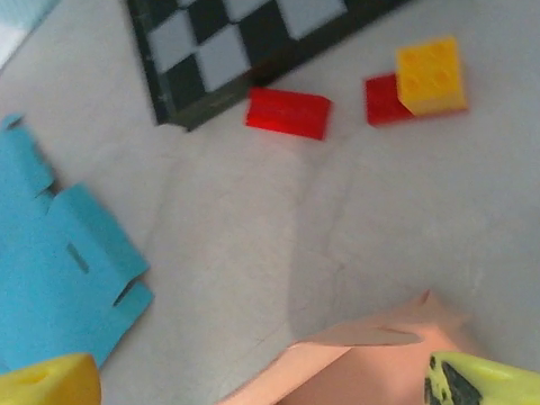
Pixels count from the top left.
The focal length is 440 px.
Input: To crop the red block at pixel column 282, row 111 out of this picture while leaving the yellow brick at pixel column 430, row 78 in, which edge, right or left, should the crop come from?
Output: left
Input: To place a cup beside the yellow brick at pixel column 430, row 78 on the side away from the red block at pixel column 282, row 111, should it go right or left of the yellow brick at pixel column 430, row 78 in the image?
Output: right
